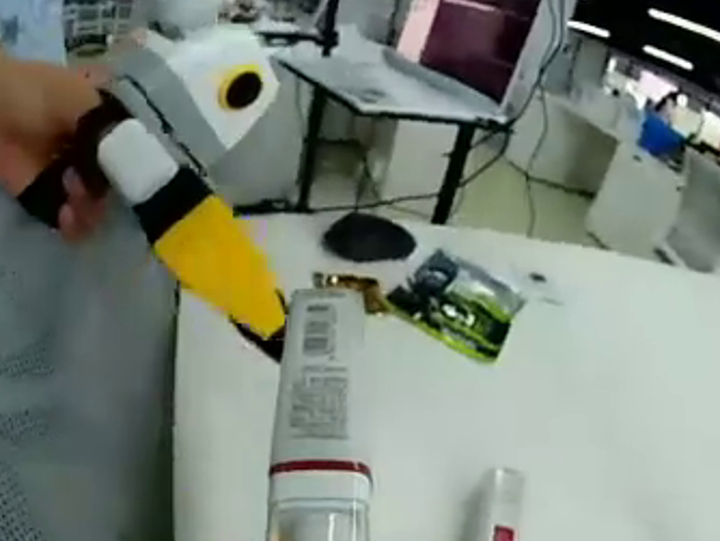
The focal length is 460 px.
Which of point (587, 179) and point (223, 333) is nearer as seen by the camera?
point (223, 333)

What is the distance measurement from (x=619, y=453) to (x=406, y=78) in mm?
664

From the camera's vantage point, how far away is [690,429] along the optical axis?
1.218 feet

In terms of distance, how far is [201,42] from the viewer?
7.28 inches

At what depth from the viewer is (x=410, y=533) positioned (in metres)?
0.231

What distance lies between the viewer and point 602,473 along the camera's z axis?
0.299 m

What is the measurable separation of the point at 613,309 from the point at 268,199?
1541 millimetres

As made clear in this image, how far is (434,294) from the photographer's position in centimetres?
43.7

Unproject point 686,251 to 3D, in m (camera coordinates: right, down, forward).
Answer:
(1.427, -0.151, 1.631)

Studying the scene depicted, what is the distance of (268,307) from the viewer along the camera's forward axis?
14.5 cm

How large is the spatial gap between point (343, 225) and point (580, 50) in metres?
5.415

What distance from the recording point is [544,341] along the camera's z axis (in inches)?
16.79

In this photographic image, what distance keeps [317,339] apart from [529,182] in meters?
3.596

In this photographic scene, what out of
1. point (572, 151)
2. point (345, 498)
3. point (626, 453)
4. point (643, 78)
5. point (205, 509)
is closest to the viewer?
point (345, 498)

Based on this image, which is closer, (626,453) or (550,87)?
(626,453)

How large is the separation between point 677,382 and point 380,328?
373 mm

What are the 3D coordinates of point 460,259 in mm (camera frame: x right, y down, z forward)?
(113, -14, 509)

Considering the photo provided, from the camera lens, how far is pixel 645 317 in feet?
1.766

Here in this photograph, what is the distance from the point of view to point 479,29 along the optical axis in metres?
0.654

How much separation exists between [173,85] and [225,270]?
10.1cm

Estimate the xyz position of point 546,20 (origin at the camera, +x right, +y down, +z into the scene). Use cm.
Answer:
(27.2, -37.0, 55.2)

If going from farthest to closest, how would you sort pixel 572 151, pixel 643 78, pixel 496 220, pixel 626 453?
pixel 643 78, pixel 572 151, pixel 496 220, pixel 626 453

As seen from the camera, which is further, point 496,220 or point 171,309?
point 496,220
